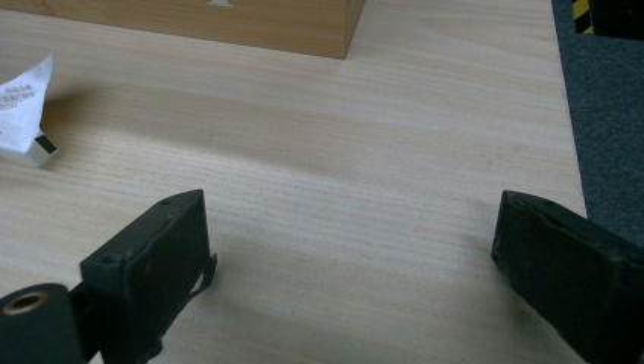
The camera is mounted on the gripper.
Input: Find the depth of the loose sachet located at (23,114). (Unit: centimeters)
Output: Approximately 12 cm.
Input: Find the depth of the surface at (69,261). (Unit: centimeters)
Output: Approximately 11 cm.
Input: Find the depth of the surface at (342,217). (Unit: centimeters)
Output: Approximately 11 cm.
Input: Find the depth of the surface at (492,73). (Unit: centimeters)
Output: Approximately 14 cm.
